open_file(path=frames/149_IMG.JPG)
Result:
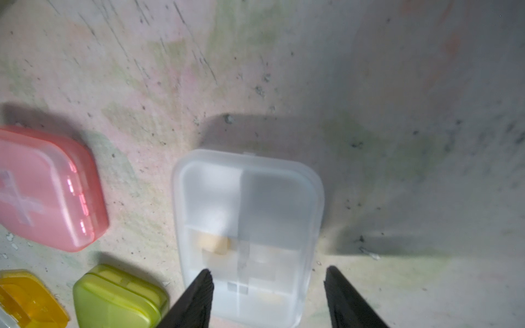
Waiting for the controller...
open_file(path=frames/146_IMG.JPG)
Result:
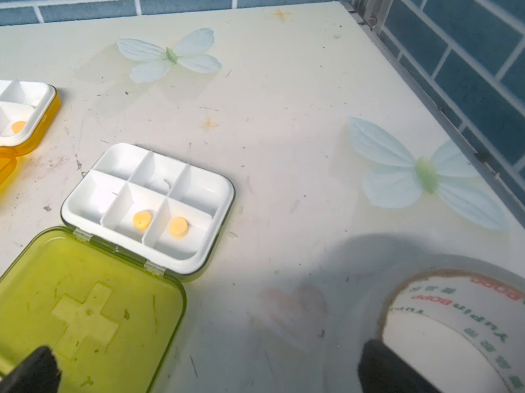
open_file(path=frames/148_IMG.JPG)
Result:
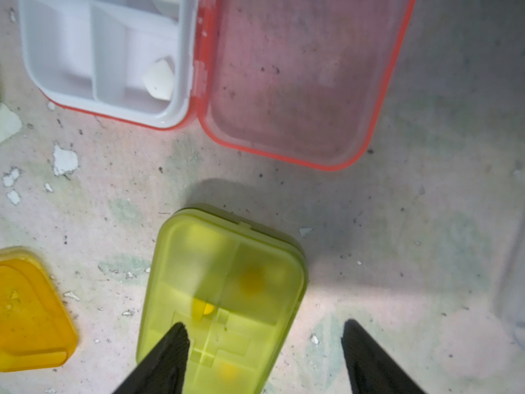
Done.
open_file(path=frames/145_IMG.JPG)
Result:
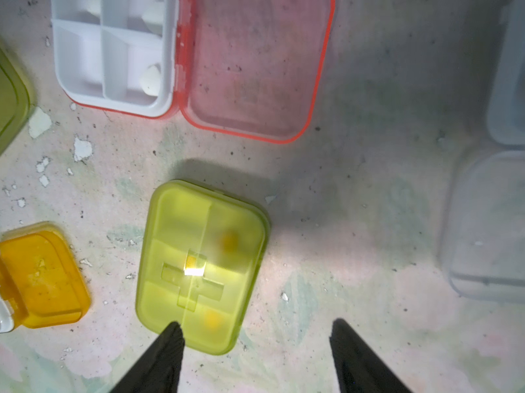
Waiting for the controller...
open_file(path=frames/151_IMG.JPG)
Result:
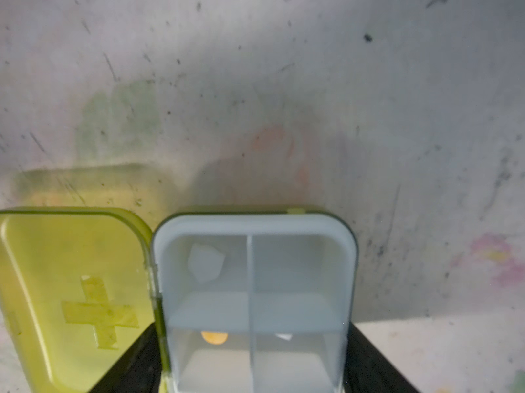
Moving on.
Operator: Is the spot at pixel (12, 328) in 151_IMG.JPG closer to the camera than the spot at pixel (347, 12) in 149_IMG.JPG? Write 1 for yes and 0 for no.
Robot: 0
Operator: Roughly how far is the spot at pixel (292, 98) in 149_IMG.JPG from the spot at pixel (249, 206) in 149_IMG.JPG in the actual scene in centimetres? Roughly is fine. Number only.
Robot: 5
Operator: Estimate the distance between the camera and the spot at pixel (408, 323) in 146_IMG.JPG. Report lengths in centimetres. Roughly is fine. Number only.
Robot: 18
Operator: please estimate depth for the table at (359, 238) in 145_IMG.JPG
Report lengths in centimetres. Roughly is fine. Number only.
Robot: 13
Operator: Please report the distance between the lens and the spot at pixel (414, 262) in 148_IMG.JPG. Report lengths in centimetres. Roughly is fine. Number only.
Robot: 11
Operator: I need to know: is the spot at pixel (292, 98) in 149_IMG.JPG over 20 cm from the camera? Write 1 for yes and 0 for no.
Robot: 0
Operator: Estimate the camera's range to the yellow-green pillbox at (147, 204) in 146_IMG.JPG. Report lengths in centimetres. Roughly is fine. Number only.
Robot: 18
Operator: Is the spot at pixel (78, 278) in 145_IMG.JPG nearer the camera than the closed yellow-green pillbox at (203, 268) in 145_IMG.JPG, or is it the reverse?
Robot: closed yellow-green pillbox at (203, 268) in 145_IMG.JPG
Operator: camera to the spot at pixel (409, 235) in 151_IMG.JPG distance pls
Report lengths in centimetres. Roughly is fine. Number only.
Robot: 9
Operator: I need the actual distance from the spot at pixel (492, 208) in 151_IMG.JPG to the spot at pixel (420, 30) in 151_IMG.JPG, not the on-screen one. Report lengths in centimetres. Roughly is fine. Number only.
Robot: 7
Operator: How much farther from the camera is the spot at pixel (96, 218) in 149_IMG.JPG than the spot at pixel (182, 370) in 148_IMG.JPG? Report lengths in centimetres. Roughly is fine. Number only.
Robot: 4
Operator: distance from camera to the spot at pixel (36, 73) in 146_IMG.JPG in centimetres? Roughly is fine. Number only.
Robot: 26
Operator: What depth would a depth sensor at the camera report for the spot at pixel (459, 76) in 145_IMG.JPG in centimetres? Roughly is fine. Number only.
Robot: 11
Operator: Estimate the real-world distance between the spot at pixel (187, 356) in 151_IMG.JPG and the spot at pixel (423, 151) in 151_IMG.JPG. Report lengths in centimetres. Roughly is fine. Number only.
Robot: 11
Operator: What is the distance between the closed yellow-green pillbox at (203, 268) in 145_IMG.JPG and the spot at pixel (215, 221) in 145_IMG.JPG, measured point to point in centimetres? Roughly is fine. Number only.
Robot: 3
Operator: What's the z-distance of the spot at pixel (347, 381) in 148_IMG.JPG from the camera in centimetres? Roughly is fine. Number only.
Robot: 13
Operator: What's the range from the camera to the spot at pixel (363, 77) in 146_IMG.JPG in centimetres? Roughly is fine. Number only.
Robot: 32
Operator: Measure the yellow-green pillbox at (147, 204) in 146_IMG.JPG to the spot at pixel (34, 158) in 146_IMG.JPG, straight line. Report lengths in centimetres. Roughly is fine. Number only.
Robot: 11
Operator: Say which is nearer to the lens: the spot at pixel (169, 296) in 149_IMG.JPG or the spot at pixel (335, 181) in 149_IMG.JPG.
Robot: spot at pixel (335, 181) in 149_IMG.JPG
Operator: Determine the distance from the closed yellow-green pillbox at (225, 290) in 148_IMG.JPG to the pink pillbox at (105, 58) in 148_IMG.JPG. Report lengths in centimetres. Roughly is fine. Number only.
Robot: 10
